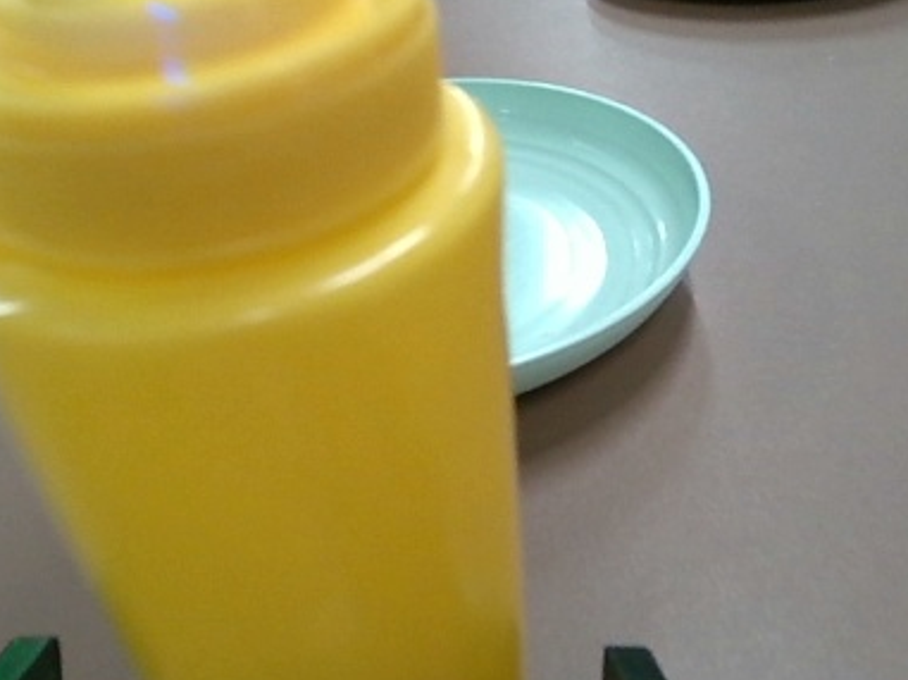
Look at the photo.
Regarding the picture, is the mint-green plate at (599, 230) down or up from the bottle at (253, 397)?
up
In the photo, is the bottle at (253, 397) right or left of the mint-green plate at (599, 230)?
left
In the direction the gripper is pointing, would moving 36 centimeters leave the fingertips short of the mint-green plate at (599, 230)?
no
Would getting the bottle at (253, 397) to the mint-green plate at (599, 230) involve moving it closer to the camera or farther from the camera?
farther
